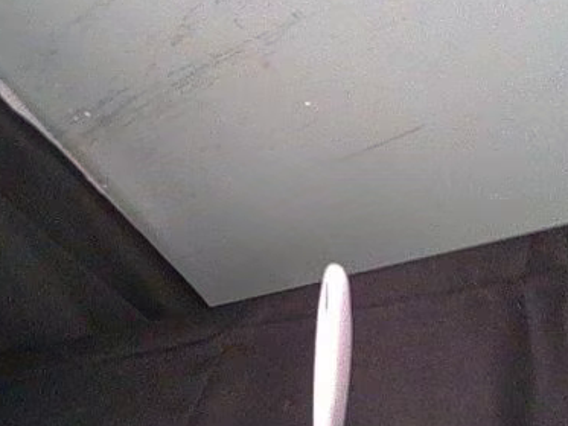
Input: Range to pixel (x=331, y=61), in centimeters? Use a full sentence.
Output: The camera is separated from pixel (x=331, y=61) by 71.7 centimeters.
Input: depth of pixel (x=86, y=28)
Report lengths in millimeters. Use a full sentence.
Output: Measured from the camera, pixel (x=86, y=28) is 789 millimeters away.
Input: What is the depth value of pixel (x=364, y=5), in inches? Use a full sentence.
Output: The camera sees pixel (x=364, y=5) at a depth of 26.0 inches.
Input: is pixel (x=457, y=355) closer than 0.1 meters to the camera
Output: no
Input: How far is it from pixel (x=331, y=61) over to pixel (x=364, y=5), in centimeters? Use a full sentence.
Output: Between pixel (x=331, y=61) and pixel (x=364, y=5), the distance is 7.9 centimeters.
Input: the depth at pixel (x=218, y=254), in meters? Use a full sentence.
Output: From the lens, pixel (x=218, y=254) is about 1.017 meters away.
